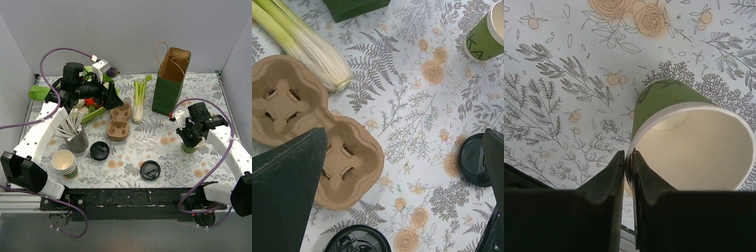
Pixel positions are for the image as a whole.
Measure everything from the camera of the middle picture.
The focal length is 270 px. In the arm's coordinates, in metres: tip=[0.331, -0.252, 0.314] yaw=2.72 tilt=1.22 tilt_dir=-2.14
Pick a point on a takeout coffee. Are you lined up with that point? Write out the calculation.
Takeout coffee: pixel (487, 40)
Going straight down, the gripper lands at: (340, 168)
Offset right in the picture ≈ 0.226 m
Offset up in the picture ≈ 0.219 m
Picture right, in the arm's axes = (cos(yaw), sin(yaw)) = (cos(2.72), sin(2.72)) = (-0.912, 0.409)
Picture up, in the arm's axes = (-sin(yaw), cos(yaw)) = (-0.409, -0.912)
Move = offset right × picture right + offset up × picture up = 0.226 × (-0.912, 0.409) + 0.219 × (-0.409, -0.912) = (-0.296, -0.107) m
Goal = tip + move = (0.331, -0.252) + (-0.296, -0.107) = (0.035, -0.359) m
Length of the move = √((-0.296)² + (-0.107)²) = 0.315 m
Lined up (within 0.02 m)? 0.315 ≥ 0.02, so no
